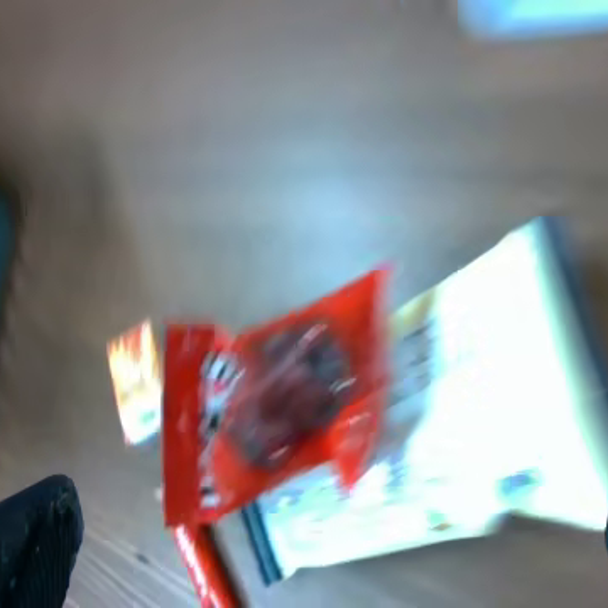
**Question:** Still short of the red packet at (274, 397) after the jaws advance 6 cm straight ahead?
**Answer:** Yes.

**Question:** how far r the fingers from the white pouch at (502, 421)
**Answer:** Around 15.1 cm.

**Question:** How far to the left or right of where the gripper is pointing is the red packet at (274, 397)?
**Answer:** Left: 3.4 cm.

